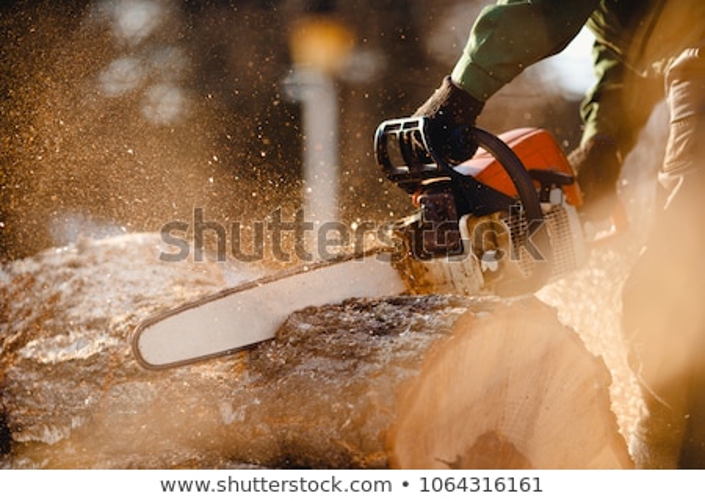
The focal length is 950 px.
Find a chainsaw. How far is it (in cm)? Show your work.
Pixel: (426, 249)
Edge pixels: (135, 353), (574, 177)
Size in pixels = sqrt((574 - 135)**2 + (353 - 177)**2) = 473 px
True size ~ 75.5 cm
Distance = focal length * true size / size in pixels = 950 * 75.5 / 473 = 151.6 cm
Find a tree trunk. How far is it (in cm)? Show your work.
Pixel: (509, 396)
Edge pixels: (400, 403), (607, 393)
Size in pixels = sqrt((607 - 400)**2 + (403 - 393)**2) = 207 px
True size ~ 29.8 cm
Distance = focal length * true size / size in pixels = 950 * 29.8 / 207 = 136.8 cm
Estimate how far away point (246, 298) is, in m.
1.500
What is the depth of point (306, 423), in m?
1.326
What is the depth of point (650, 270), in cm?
159.4
